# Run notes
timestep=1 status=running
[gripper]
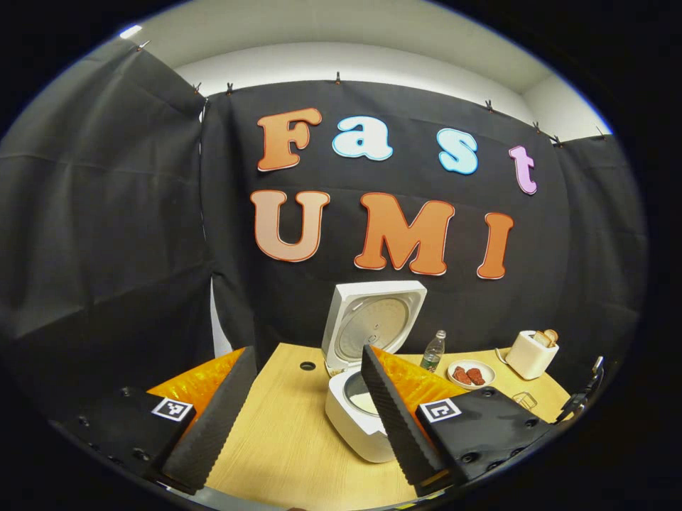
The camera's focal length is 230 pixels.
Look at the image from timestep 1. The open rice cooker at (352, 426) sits 32.5 centimeters from the camera.
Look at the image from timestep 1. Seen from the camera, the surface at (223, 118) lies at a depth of 77.6 centimeters.
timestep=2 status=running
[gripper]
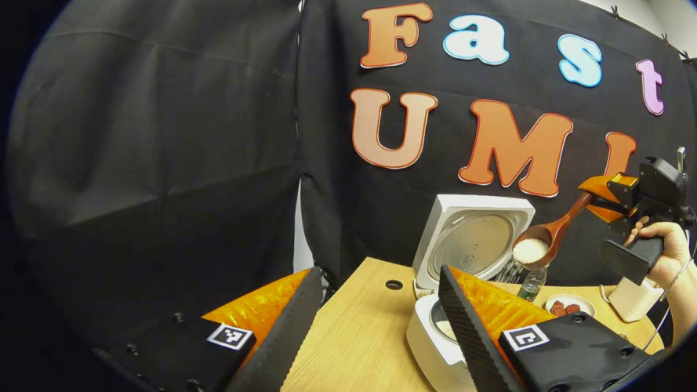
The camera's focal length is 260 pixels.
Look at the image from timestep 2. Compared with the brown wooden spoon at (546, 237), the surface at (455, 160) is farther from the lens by 45.5 centimeters.
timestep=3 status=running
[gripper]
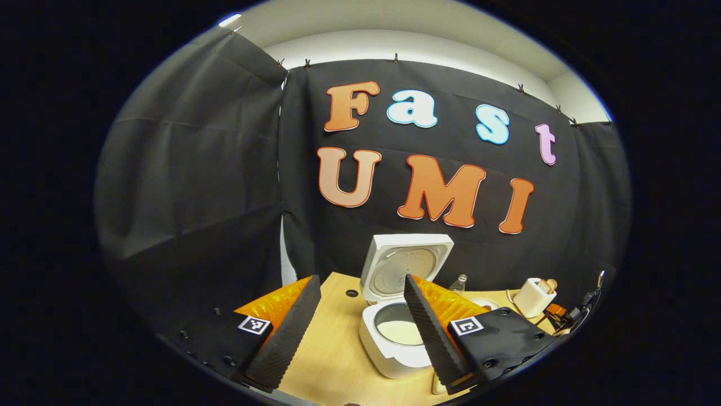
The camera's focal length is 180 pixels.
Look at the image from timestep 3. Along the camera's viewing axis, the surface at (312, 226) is 100.7 centimeters out.
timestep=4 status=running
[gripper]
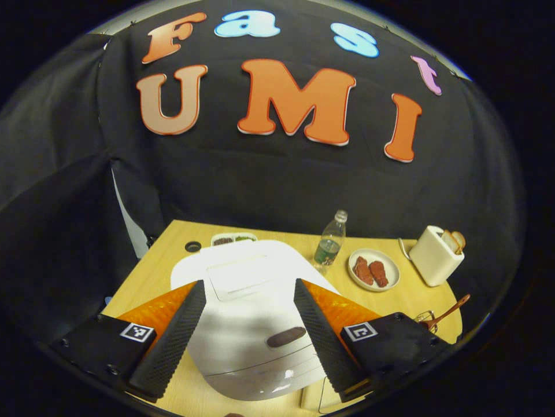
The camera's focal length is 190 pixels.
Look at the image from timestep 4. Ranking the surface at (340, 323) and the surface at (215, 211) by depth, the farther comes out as the surface at (215, 211).
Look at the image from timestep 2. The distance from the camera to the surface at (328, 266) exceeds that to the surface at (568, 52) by 73.1 centimeters.
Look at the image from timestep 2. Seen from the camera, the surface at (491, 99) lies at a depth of 64.5 centimeters.
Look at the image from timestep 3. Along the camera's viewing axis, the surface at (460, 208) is 70.3 centimeters out.
